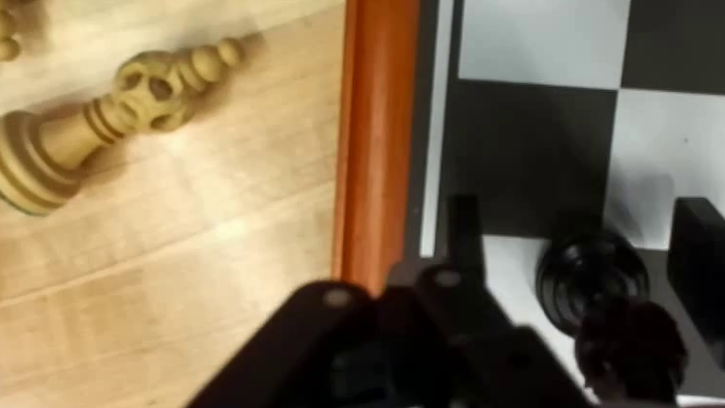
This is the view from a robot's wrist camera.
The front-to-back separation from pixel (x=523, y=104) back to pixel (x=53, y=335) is 2.1 inches.
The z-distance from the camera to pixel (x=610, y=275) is 6.3 inches.
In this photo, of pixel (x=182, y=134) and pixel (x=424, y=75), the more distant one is pixel (x=182, y=134).
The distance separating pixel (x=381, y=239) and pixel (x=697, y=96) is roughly 3.4 inches.
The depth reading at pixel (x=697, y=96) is 6.4 inches.
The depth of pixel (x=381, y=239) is 7.3 inches.
